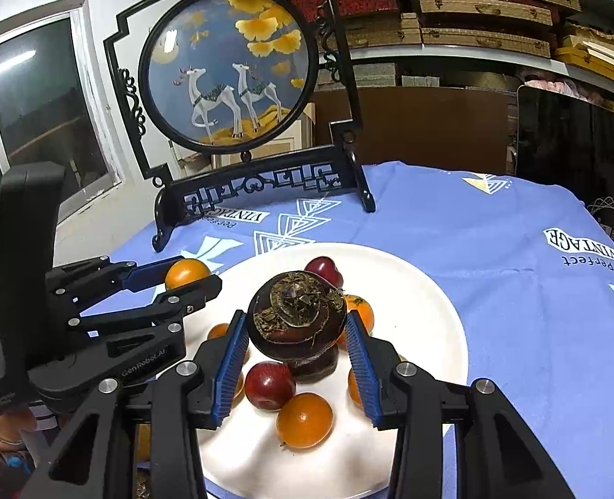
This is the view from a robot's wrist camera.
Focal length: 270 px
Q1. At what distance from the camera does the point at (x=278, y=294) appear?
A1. 11.1 cm

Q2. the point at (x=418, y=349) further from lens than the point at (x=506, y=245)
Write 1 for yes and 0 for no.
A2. 0

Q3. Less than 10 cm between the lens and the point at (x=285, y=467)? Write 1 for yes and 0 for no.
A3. 0

